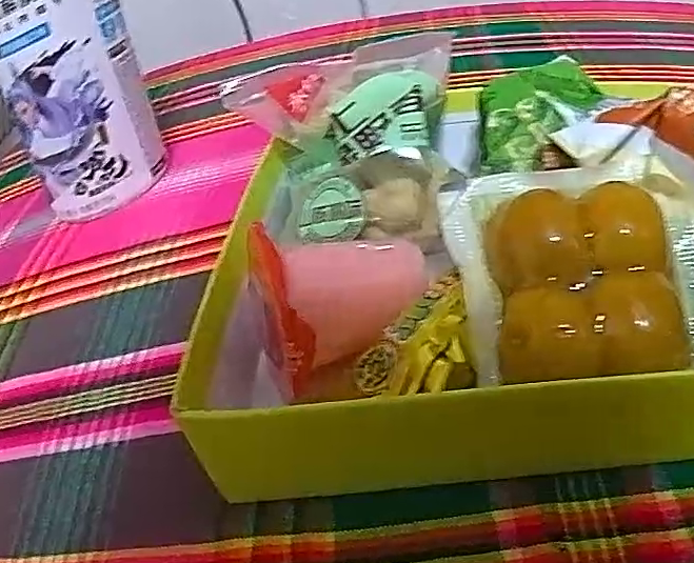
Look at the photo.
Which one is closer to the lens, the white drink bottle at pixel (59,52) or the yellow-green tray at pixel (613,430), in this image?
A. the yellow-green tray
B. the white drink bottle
A
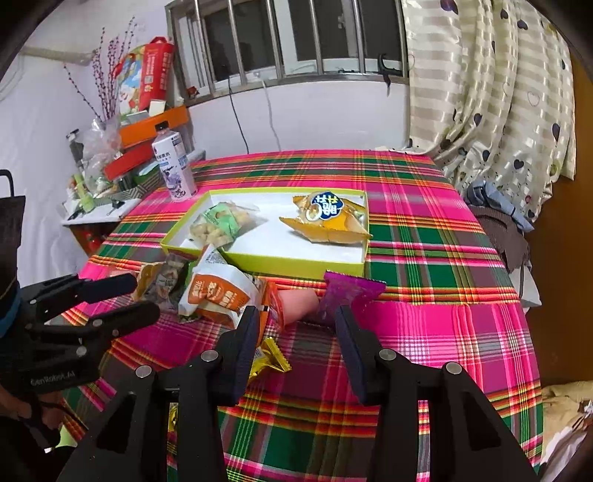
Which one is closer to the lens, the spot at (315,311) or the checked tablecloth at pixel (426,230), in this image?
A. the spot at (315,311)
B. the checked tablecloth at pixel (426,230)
A
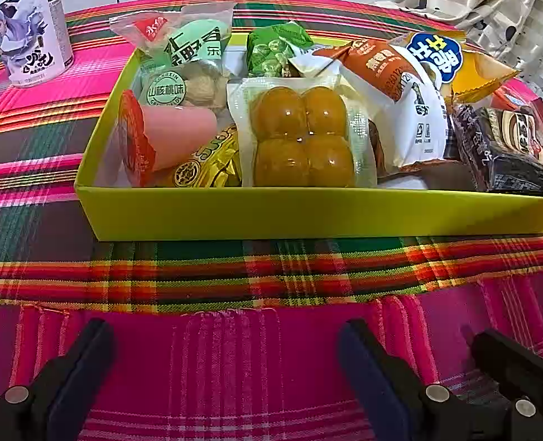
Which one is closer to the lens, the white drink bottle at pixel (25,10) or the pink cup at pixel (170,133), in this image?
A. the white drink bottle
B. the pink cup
B
